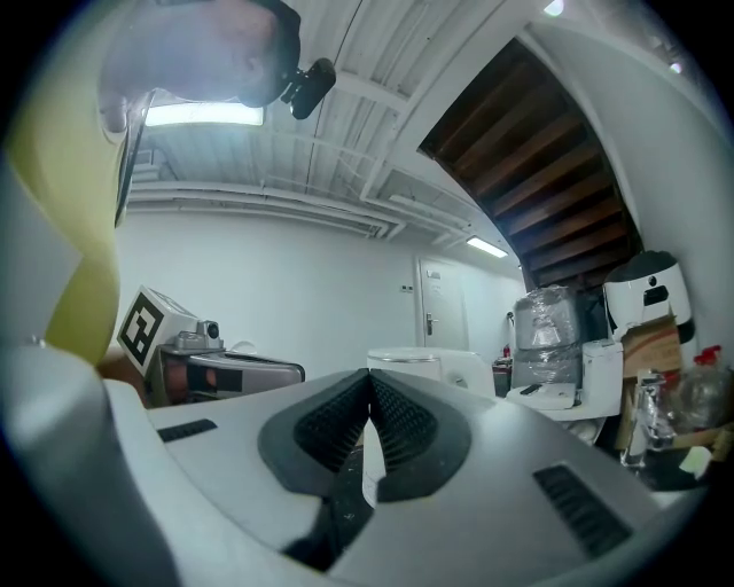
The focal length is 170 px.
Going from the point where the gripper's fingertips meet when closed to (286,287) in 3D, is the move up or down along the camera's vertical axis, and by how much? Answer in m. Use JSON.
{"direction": "up", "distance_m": 0.086}

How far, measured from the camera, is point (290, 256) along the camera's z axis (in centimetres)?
201.3

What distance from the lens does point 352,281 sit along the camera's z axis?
2244 millimetres

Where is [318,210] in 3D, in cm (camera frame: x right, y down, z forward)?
(-63.4, -97.9, 197.1)

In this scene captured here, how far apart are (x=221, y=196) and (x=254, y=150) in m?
0.644

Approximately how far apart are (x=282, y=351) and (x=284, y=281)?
803mm

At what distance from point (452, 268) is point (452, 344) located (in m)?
1.361

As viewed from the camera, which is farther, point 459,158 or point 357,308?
point 357,308

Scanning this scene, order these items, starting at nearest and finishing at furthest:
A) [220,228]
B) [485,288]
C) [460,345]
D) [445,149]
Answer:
[445,149] < [220,228] < [460,345] < [485,288]

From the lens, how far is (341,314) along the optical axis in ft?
6.837

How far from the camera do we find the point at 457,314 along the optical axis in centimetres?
280.4

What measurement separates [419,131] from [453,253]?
96.63 inches

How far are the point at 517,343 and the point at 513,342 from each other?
338.8 cm

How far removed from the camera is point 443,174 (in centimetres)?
153.2

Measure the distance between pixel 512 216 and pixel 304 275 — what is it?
2423mm

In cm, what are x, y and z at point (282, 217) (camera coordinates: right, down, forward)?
(-116.8, -97.6, 207.9)

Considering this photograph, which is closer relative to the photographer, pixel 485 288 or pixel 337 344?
pixel 337 344

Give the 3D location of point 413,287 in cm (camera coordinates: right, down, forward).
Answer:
(66.3, -4.3, 258.9)

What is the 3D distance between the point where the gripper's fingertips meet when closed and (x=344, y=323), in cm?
202.5

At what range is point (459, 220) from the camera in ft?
7.317

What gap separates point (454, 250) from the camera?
3.181 metres

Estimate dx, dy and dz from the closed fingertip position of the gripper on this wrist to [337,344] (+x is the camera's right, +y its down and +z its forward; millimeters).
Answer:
(-374, 595, 1875)

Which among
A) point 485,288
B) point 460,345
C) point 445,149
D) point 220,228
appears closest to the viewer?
point 445,149

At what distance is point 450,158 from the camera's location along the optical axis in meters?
1.355

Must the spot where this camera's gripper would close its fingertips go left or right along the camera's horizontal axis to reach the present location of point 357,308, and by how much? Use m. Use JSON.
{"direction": "left", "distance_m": 0.153}

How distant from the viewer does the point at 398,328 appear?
2.331 metres

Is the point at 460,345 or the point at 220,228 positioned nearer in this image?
the point at 220,228
